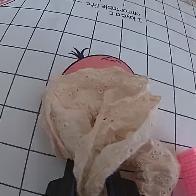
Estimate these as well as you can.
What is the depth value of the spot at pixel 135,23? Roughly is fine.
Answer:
0.21 m
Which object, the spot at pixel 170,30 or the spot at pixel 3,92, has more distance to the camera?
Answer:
the spot at pixel 170,30
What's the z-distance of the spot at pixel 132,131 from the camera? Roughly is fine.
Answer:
0.10 m
